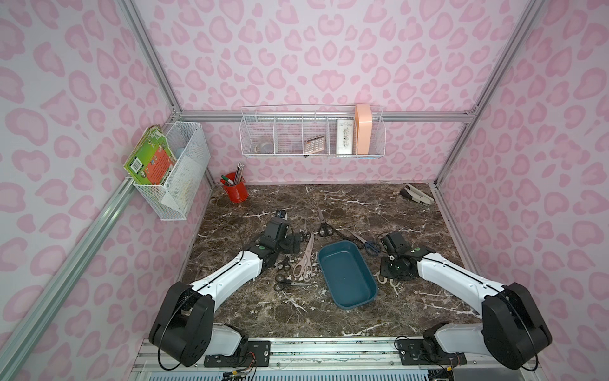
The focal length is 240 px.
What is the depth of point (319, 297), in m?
0.867
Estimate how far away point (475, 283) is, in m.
0.488
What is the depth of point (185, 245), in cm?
104.3
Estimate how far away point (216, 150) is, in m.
1.122
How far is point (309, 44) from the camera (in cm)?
80.1
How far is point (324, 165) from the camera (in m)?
1.189
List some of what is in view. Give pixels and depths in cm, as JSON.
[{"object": "black scissors lying sideways", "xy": [278, 286], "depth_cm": 89.1}, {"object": "large black handled scissors", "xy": [325, 230], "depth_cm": 104.7}, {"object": "white patterned card", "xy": [344, 129], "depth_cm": 93.5}, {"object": "white paper sheet", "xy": [189, 175], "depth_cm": 88.7}, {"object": "green red booklet", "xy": [151, 161], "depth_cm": 73.5}, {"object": "clear tape roll", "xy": [263, 147], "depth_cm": 94.7}]
